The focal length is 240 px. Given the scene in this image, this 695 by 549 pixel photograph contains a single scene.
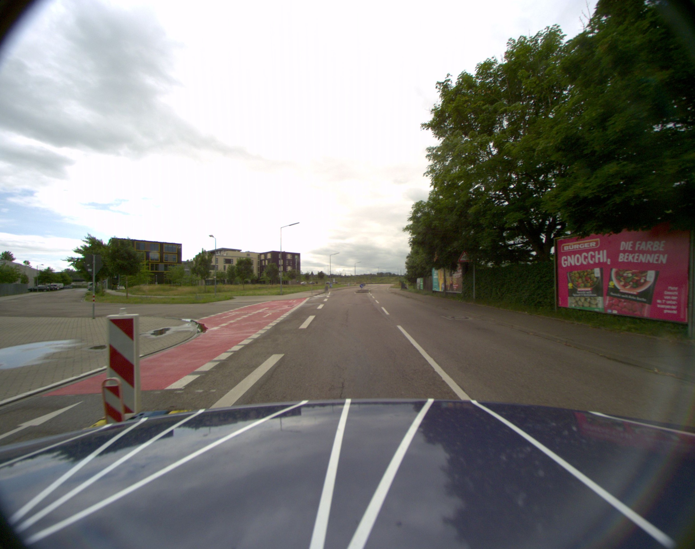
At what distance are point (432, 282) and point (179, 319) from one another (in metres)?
22.0

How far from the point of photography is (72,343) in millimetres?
7581

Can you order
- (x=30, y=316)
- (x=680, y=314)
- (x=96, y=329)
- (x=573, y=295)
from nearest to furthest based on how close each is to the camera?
(x=680, y=314) < (x=573, y=295) < (x=96, y=329) < (x=30, y=316)

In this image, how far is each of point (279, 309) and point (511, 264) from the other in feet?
48.4

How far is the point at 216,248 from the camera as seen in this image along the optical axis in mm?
29846

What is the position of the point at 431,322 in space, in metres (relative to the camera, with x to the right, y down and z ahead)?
(3.28, 1.80, 9.70)

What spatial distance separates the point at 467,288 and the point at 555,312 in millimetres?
7295

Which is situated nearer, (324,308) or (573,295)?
(573,295)

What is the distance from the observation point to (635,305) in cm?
682

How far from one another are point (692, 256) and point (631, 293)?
1.57 metres

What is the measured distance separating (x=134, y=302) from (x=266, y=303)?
12.5 meters

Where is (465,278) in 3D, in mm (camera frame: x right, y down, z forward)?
(8154, 126, 17046)

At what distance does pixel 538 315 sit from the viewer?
10.0m

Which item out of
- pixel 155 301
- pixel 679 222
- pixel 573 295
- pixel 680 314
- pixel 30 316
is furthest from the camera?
pixel 155 301

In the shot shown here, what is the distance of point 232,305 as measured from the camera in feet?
61.6

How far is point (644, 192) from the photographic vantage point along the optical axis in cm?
459

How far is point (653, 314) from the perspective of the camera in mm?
6384

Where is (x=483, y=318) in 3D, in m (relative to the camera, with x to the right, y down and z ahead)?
(5.57, 1.71, 10.13)

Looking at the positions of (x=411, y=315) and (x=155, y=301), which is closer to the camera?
(x=411, y=315)

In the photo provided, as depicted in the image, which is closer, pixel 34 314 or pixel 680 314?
pixel 680 314

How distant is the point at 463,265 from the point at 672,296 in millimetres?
11733

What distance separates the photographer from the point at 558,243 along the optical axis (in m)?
9.29

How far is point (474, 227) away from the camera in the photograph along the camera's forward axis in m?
12.5
